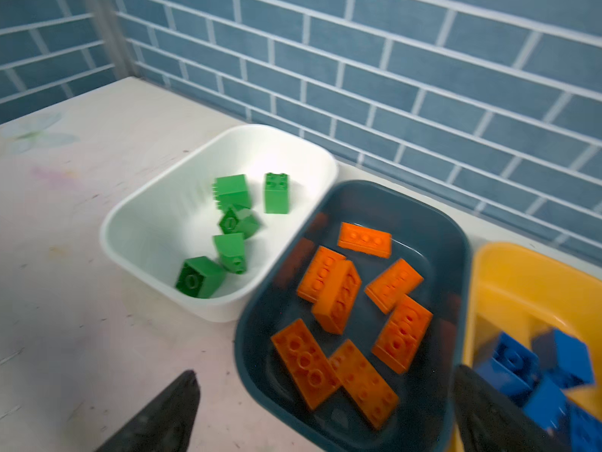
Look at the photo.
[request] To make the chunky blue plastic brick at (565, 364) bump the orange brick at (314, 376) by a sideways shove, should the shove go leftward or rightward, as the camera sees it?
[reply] leftward
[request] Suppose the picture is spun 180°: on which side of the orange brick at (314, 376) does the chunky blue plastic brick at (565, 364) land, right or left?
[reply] left
